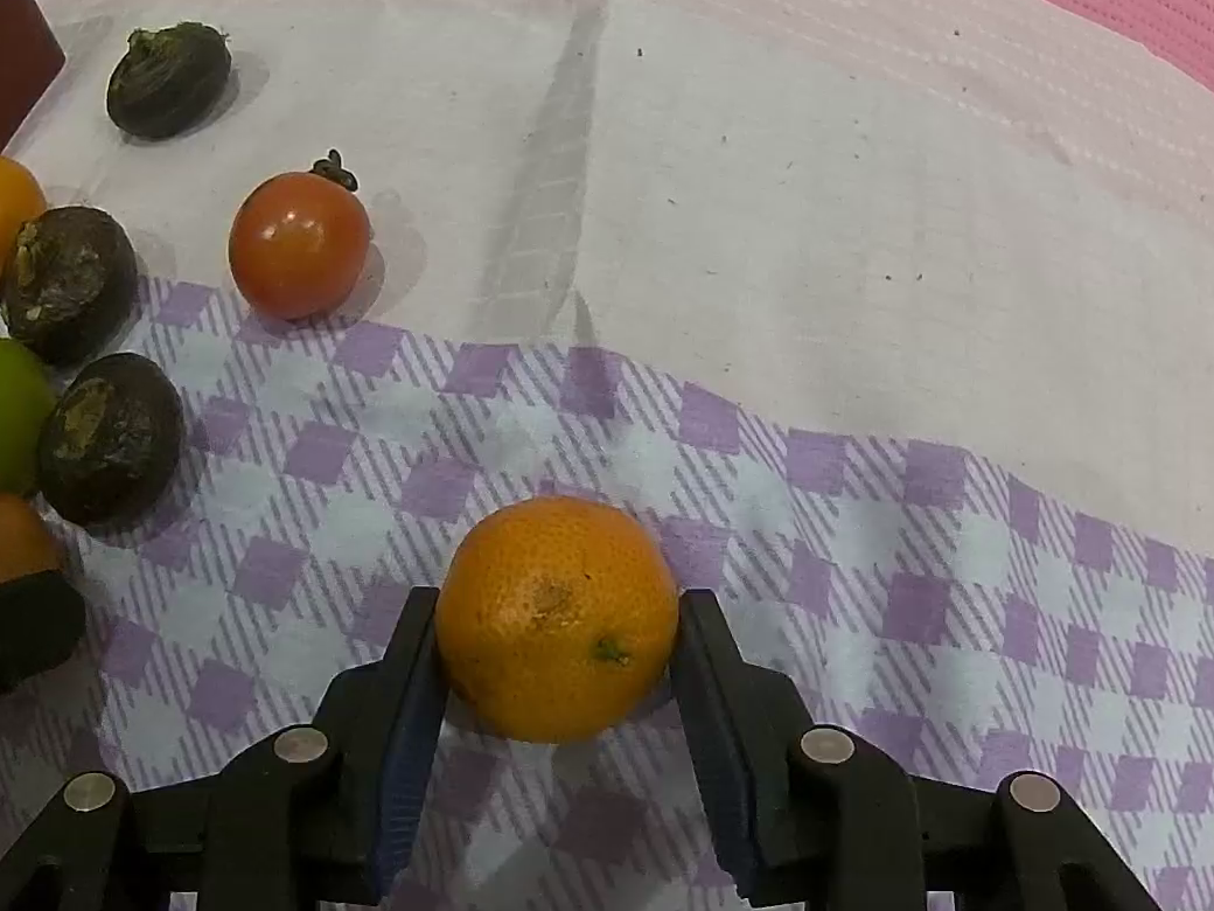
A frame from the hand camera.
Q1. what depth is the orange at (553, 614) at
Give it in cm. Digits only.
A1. 9.7

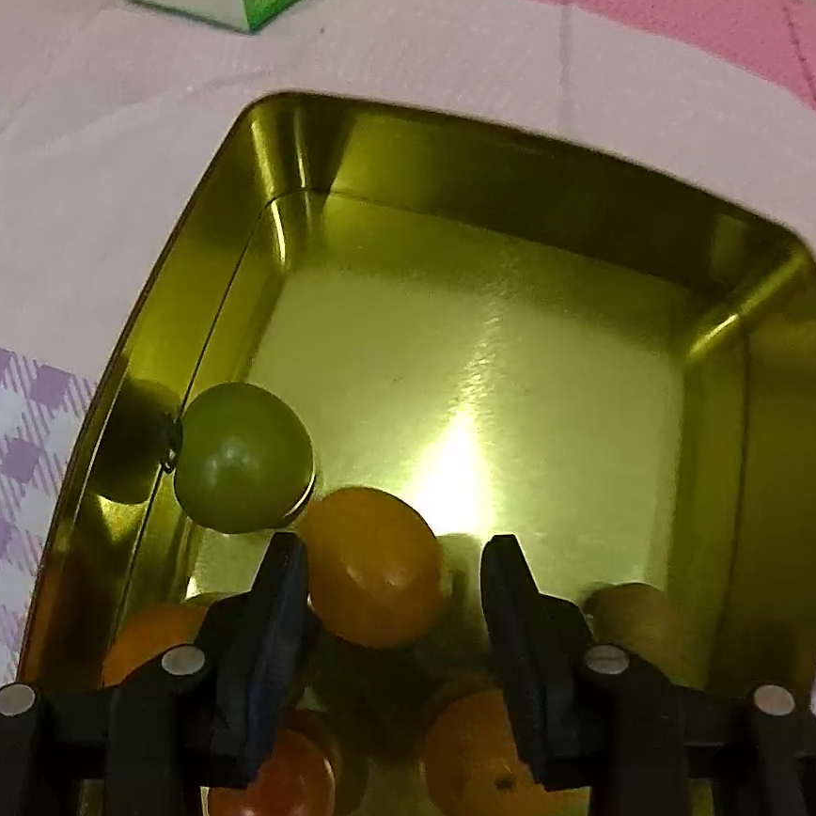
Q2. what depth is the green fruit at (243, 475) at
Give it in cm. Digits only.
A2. 13.2

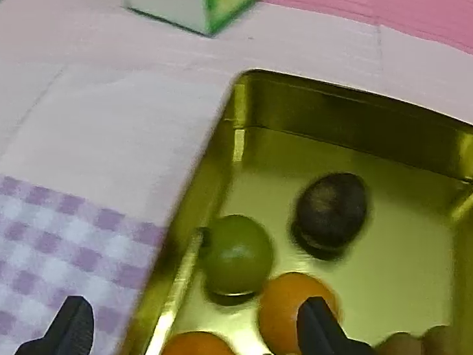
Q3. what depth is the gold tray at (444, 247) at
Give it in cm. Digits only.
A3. 19.9

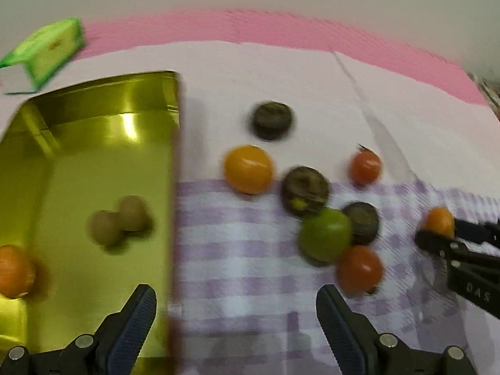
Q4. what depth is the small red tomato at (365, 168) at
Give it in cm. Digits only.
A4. 20.0

